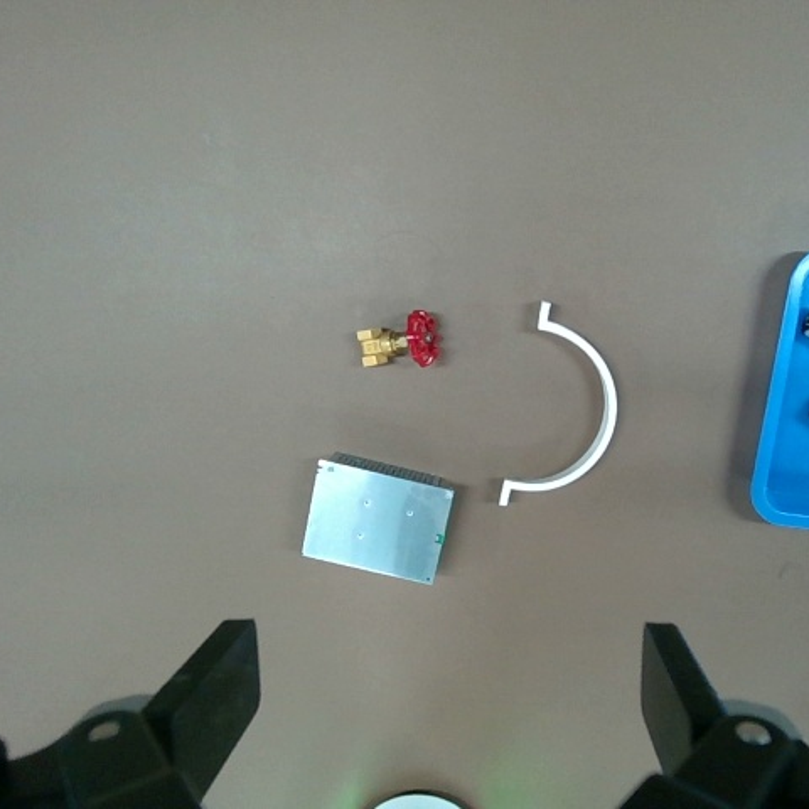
Teleop here, how wide is the grey metal box so I can set the jaws?
[A] 129 millimeters
[B] 91 millimeters
Answer: [A] 129 millimeters
Now find how far the red valve seen at 423,337 is from the grey metal box seen at 378,514.
[A] 262 millimeters
[B] 174 millimeters
Answer: [B] 174 millimeters
How far into the scene is the red valve, counting from the camera?
[A] 585 millimeters
[B] 320 millimeters
[C] 175 millimeters
[D] 95 millimeters
Answer: [A] 585 millimeters
